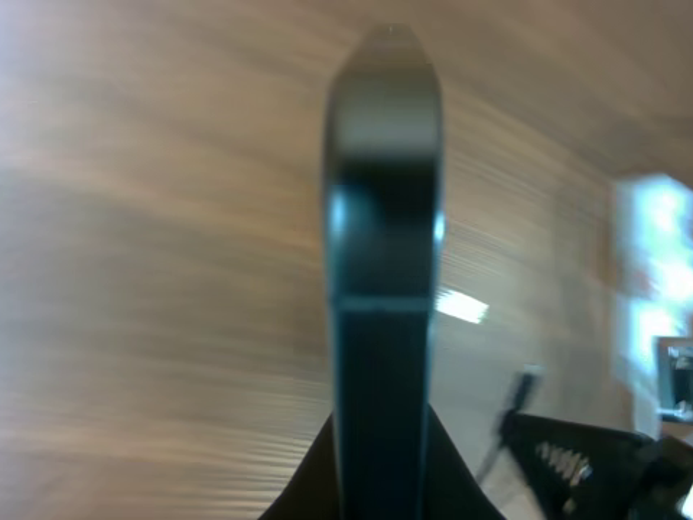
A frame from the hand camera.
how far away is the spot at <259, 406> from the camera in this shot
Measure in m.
0.325 m
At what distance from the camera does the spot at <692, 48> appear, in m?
0.391 m
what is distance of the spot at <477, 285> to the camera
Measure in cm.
36.5 cm
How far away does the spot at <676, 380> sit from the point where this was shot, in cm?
20.4 cm
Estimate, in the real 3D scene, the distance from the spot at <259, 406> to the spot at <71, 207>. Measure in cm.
16.7 cm
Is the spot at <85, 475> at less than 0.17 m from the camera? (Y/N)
N
